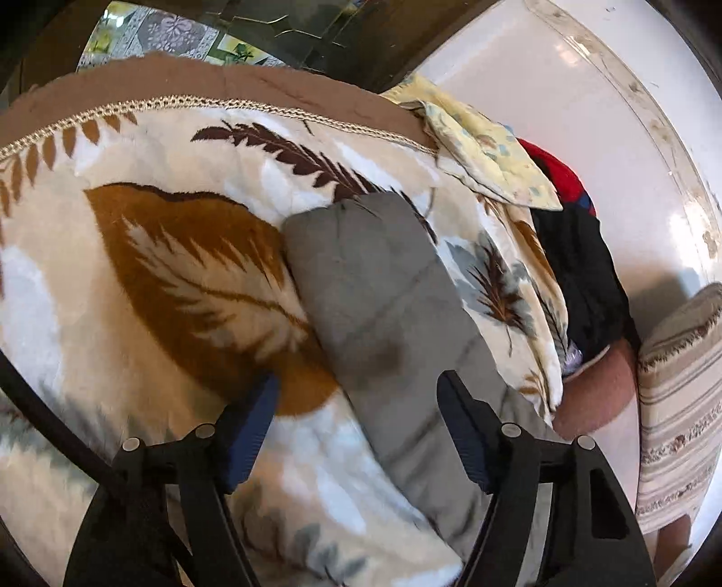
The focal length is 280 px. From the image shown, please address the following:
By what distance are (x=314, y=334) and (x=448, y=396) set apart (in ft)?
0.27

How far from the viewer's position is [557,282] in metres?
0.36

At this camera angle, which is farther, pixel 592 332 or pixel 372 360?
pixel 592 332

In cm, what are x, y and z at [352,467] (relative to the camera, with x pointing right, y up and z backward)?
(-0.4, -9.3, -13.7)

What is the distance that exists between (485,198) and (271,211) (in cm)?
33.7

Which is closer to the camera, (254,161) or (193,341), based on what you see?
(193,341)

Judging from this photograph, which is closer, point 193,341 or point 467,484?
point 193,341

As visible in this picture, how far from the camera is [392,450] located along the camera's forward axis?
14.9 cm

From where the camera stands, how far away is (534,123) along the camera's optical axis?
0.50m

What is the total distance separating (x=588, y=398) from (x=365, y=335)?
0.49 meters

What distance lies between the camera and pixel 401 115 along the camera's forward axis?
0.32 metres

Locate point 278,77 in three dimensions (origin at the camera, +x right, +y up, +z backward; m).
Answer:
(-0.085, 0.235, -0.210)

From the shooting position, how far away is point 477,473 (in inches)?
2.74

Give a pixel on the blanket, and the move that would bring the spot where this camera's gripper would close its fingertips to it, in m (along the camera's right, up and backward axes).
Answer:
[149,280], offset (-0.098, 0.045, 0.028)

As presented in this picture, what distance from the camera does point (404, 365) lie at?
166mm

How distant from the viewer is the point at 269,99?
0.19 m

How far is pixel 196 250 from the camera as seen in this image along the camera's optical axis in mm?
123

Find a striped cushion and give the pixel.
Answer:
(681, 398)

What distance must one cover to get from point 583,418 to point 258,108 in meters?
0.66

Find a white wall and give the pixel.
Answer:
[585, 112]
